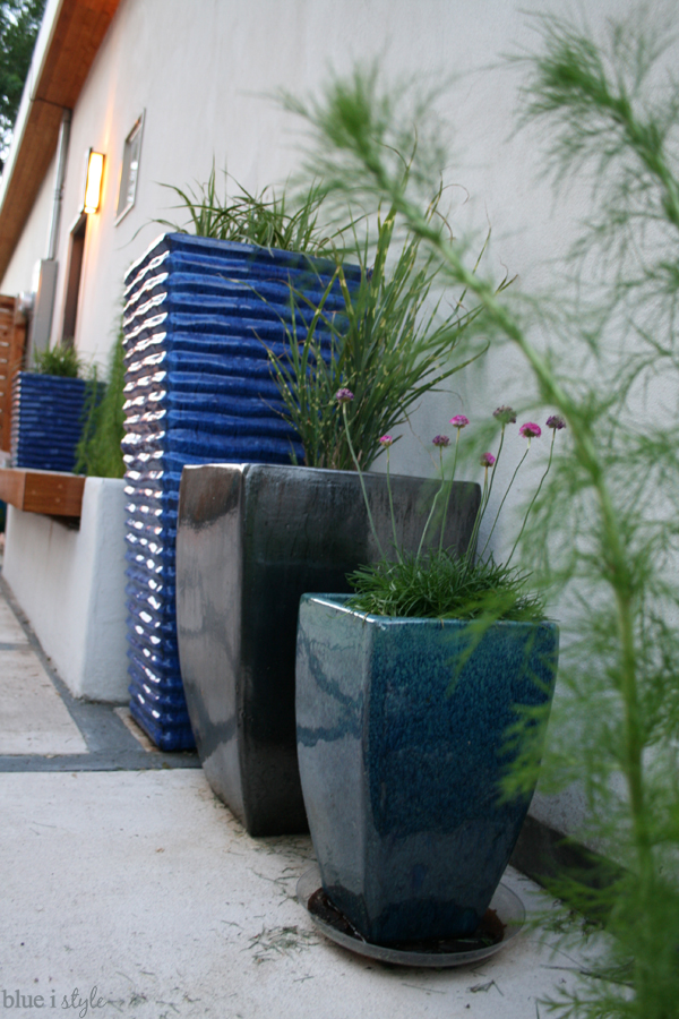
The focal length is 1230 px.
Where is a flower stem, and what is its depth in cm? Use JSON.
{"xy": [362, 482], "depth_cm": 176.6}
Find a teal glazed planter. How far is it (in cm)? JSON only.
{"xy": [412, 761], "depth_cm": 147.8}
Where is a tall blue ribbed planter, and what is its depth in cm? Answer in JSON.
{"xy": [196, 419], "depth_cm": 210.1}
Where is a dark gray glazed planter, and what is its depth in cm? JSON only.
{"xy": [258, 607], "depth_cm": 175.6}
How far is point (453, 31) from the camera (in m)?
2.15
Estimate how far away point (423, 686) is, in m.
1.48
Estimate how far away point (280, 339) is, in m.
2.12
